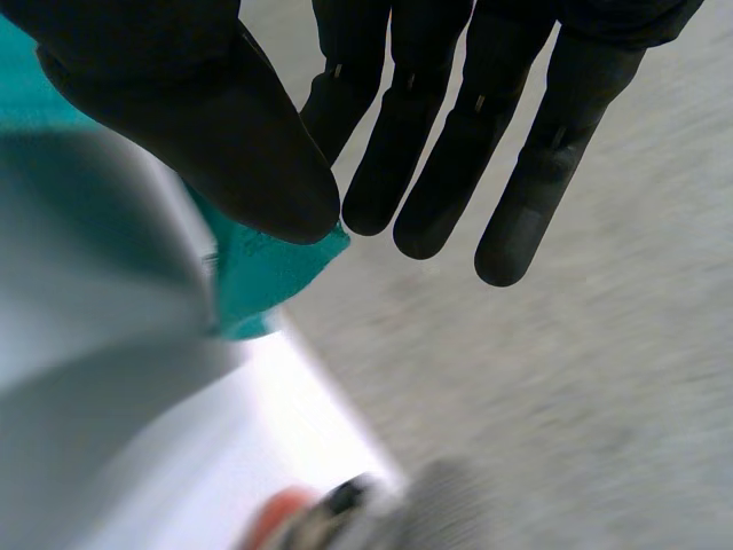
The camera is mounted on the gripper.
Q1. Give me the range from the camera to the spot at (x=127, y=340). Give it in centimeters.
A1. Roughly 34.2 cm.

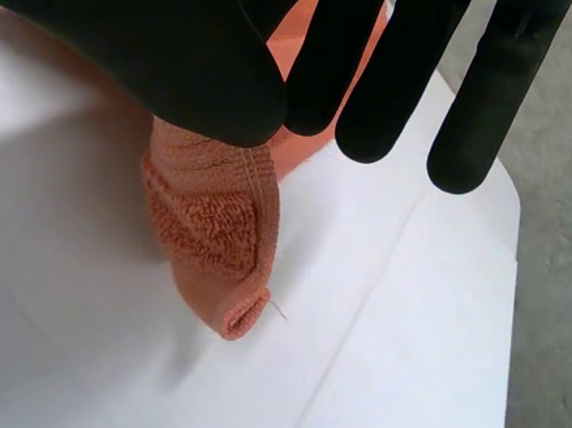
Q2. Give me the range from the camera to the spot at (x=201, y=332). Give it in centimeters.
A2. Roughly 18.7 cm.

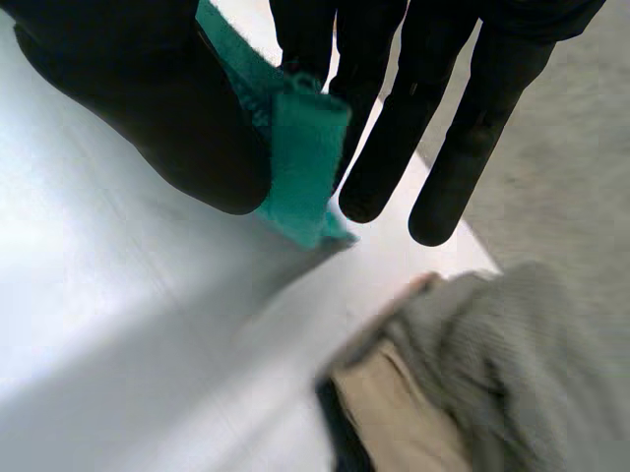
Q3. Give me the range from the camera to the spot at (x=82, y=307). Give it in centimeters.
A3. Roughly 27.6 cm.

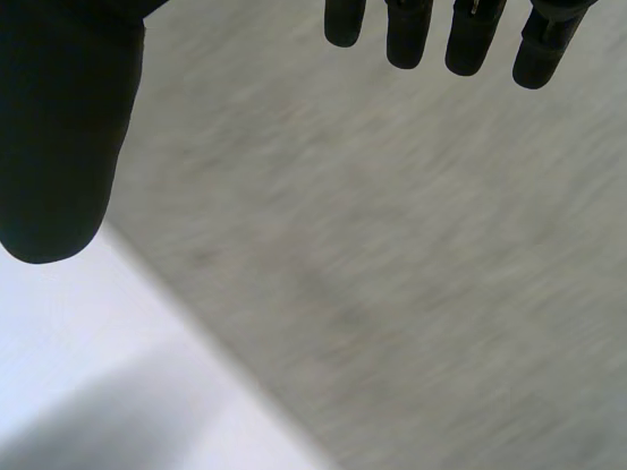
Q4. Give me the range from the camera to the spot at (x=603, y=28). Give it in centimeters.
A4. Roughly 48.1 cm.

